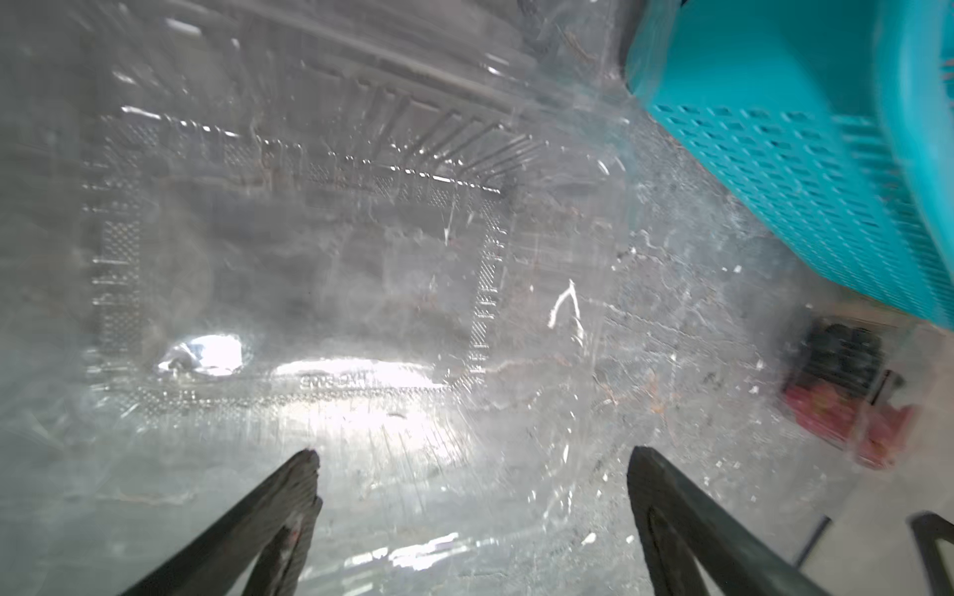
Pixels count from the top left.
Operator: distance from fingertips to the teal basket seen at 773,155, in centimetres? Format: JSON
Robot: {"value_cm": 16.7}
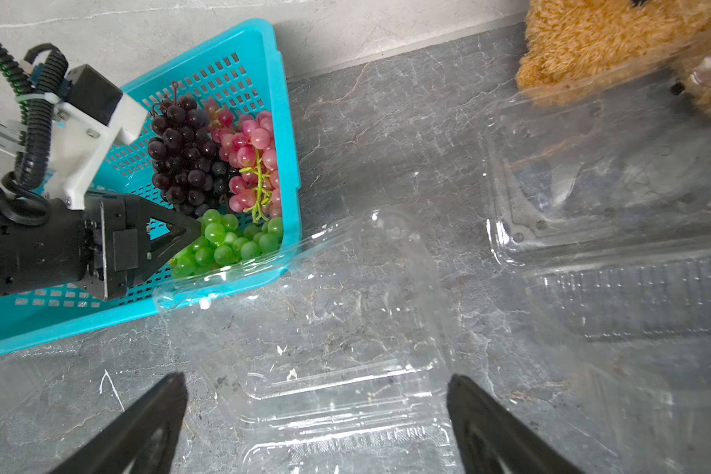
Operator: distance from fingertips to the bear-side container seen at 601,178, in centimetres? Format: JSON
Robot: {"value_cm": 29.7}
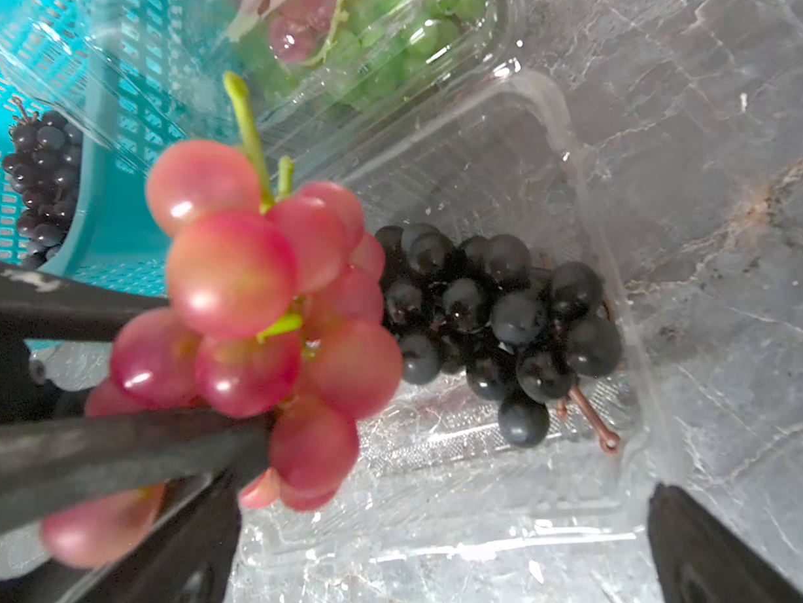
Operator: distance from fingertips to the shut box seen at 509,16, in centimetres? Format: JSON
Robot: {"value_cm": 20.4}
